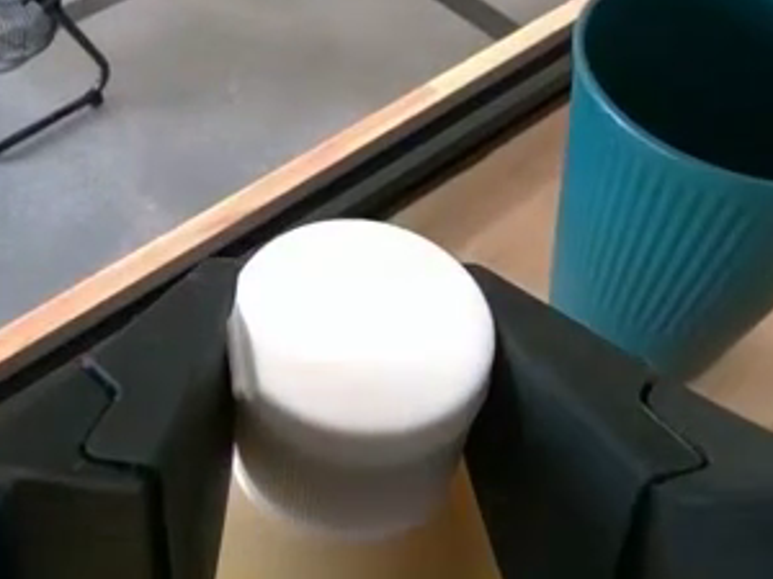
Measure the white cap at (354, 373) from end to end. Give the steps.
Real span ≈ 3.3 cm
Opposite edges: (323, 531), (384, 223)
Span in the image = √((384 − 323)² + (531 − 223)²) = 314 px
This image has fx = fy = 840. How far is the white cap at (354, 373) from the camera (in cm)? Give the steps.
Distance = focal length × real span / span in the image = 840 × 3.3 / 314 = 8.8 cm
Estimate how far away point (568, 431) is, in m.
0.070
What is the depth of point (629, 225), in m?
0.198
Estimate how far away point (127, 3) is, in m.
1.860
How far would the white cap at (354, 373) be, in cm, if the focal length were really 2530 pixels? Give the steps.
Distance = focal length × real span / span in the image = 2530 × 3.3 / 314 = 26.6 cm
